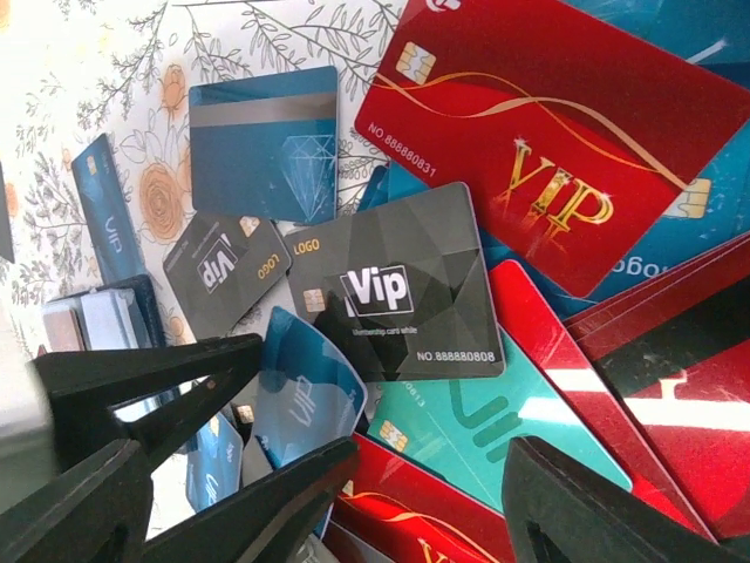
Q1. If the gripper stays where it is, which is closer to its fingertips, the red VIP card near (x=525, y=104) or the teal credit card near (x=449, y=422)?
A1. The teal credit card

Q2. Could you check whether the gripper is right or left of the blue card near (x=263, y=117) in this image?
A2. Right

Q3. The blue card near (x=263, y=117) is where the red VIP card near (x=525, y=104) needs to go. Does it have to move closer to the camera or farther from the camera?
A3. Farther

